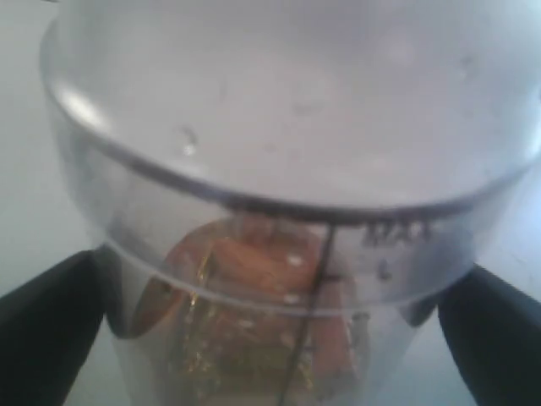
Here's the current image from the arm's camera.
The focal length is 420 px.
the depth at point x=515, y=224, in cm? Looks like 27.4 centimetres.
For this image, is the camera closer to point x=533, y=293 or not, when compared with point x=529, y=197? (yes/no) yes
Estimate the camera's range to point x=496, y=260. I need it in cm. About 24.6 centimetres from the camera.
